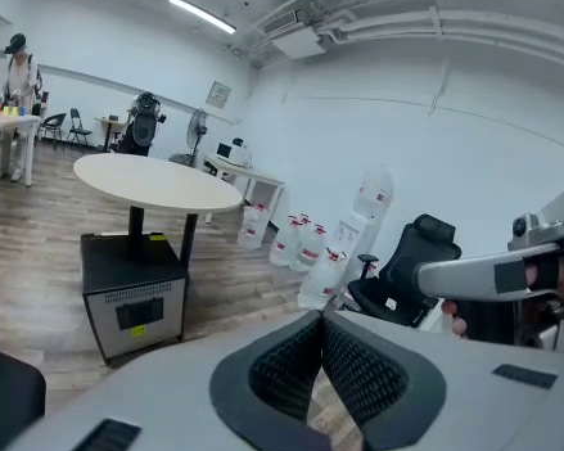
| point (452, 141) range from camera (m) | 1.3 |
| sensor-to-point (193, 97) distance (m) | 4.3 |
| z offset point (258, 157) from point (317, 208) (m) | 1.4 |
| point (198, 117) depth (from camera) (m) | 3.7 |
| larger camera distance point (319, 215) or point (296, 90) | point (296, 90) |
